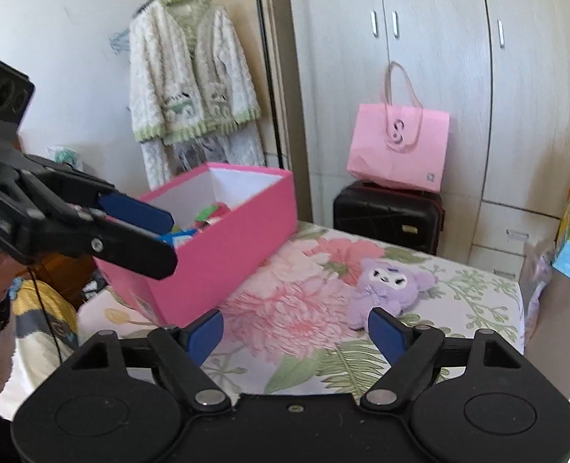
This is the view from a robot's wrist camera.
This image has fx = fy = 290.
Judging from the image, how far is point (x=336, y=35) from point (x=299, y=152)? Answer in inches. 25.2 in
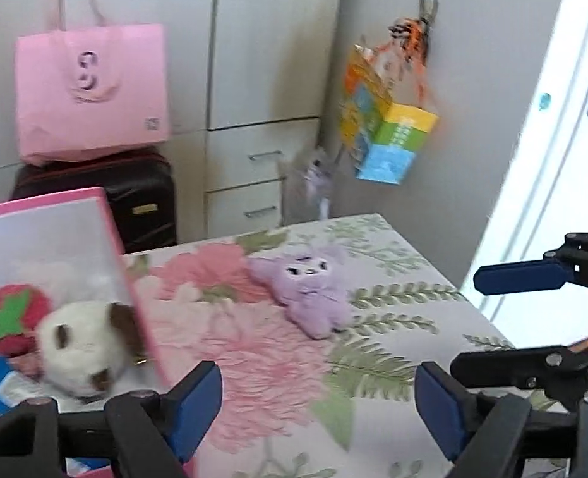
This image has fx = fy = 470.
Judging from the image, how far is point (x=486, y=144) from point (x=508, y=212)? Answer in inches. 5.5 in
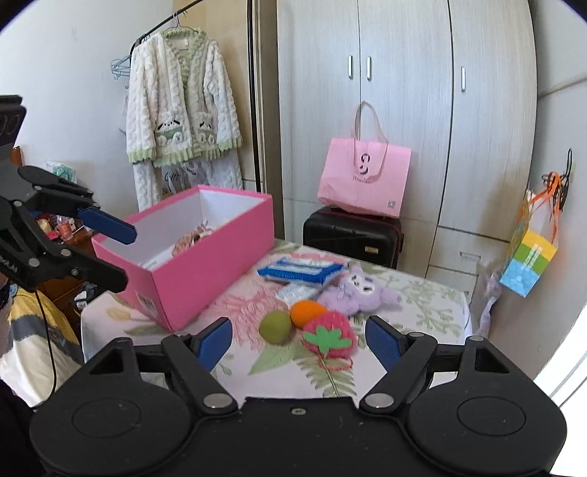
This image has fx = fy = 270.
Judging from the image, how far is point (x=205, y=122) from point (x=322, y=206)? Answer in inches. 26.5 in
